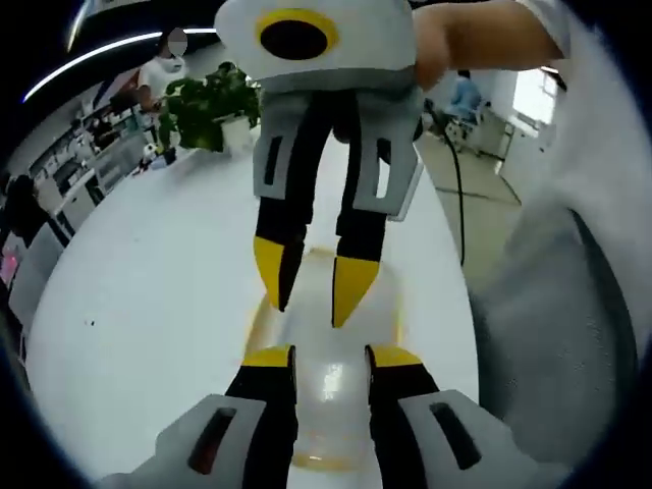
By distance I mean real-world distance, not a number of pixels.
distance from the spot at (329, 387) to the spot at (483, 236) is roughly 174 cm
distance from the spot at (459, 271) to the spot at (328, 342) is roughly 20 cm
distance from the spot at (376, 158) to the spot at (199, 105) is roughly 52 cm
